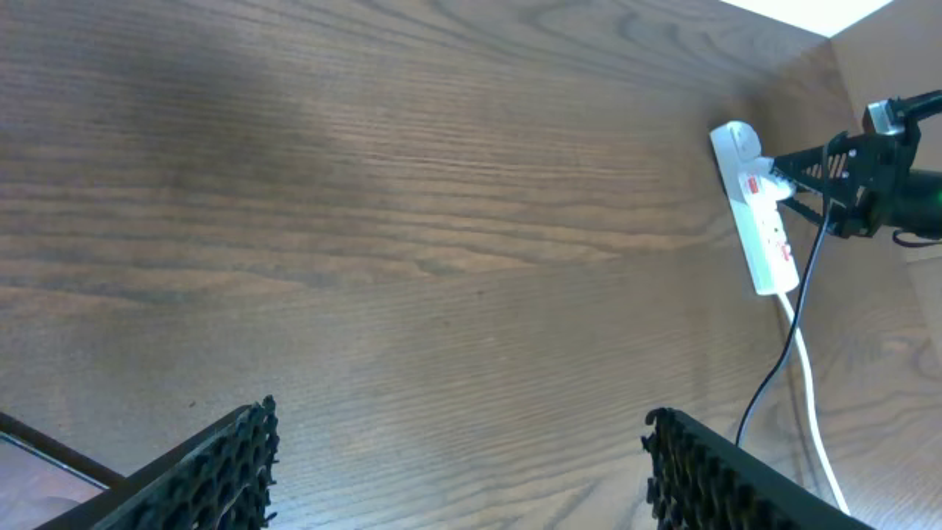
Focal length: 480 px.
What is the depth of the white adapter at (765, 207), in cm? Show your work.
True span ≈ 20.2 cm
Endpoints: (740, 123), (790, 290)
Span in pixels = √((790 - 740)² + (290 - 123)²) = 174 px
Distance from the camera = focal length · true span / span in pixels = 480 · 20.2 / 174 = 55.7 cm
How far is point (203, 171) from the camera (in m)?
0.292
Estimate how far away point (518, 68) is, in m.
0.446
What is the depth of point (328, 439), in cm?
29.1
